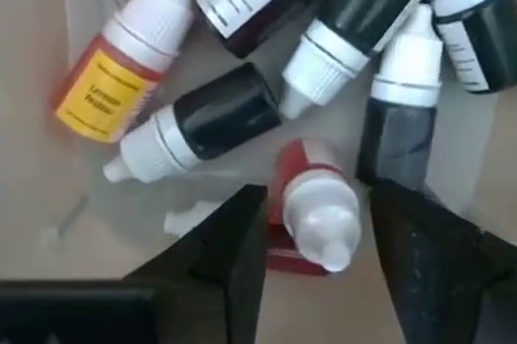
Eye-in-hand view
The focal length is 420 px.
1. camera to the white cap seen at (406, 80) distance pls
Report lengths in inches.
~4.1 in.
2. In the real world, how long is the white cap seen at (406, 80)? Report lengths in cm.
~2.4 cm.
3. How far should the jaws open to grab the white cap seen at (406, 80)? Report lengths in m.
~0.013 m.
